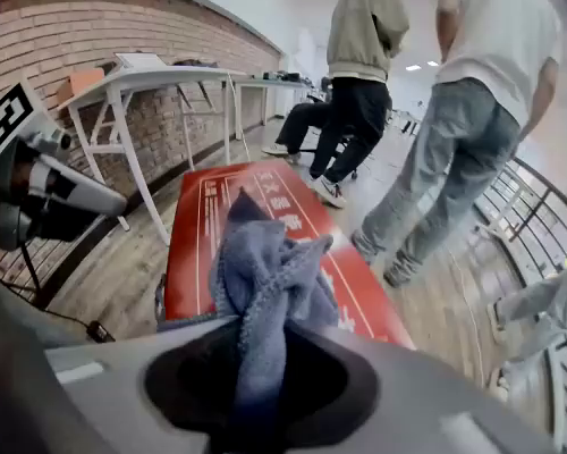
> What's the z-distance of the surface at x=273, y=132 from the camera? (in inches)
It's roughly 100 in from the lens.
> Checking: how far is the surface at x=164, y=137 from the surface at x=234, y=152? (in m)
They're about 0.81 m apart.
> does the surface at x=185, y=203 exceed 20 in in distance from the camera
no
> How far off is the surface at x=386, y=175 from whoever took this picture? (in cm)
189 cm.
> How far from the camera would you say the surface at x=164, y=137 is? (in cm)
106 cm or so.
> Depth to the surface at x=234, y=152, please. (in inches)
The surface at x=234, y=152 sits about 70 in away.
